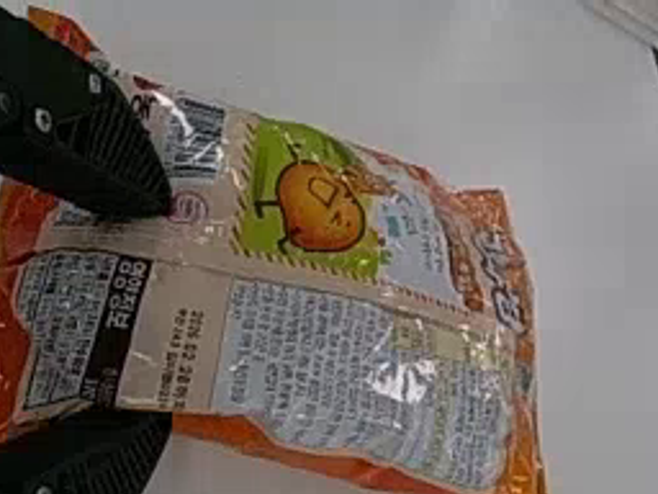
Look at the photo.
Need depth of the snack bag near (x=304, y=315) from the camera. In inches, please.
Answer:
I'd estimate 7.2in.
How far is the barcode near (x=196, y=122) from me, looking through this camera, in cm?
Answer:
That's 19.0cm.
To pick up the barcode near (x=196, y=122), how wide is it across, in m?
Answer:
I'd say 0.017m.
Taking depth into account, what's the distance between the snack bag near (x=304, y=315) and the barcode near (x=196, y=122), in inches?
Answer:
Around 3.0in.
